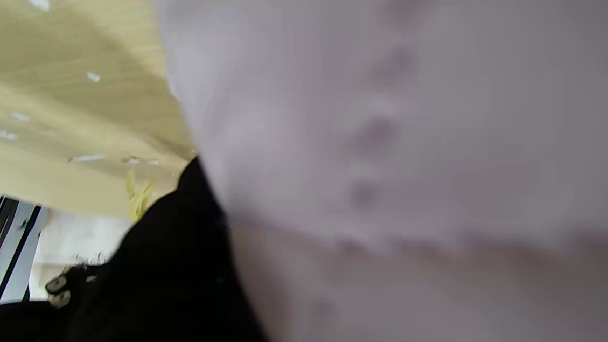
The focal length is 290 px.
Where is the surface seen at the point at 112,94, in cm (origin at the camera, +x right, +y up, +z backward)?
(-14.2, 5.6, -20.9)

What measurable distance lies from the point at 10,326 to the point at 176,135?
18.3 cm

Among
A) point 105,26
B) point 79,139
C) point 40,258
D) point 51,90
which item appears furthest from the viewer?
point 40,258

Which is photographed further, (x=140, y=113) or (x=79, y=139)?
(x=79, y=139)

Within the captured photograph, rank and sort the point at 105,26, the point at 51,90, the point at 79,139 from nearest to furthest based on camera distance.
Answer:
1. the point at 105,26
2. the point at 51,90
3. the point at 79,139

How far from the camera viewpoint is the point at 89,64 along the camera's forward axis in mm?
177

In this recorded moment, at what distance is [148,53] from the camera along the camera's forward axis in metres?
0.16

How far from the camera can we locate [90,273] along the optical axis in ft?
0.78

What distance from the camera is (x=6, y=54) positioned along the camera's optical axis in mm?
172

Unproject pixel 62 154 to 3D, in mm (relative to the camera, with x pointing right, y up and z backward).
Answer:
(-303, 20, -350)

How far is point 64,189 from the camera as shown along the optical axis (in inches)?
21.17

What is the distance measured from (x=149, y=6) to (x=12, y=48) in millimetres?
111

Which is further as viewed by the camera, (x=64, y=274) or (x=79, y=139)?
(x=79, y=139)

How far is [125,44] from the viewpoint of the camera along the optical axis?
15.8cm

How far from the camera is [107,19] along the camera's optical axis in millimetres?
142

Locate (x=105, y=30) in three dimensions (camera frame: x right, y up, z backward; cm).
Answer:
(-10.6, 7.5, -14.9)

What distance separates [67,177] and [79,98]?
1.064ft

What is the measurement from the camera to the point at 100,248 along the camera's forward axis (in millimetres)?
881

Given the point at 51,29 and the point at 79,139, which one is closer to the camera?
the point at 51,29

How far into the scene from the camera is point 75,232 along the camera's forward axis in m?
0.88

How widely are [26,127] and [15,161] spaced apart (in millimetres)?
180

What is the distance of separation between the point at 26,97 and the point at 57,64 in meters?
0.08

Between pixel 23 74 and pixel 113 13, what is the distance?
4.62 inches
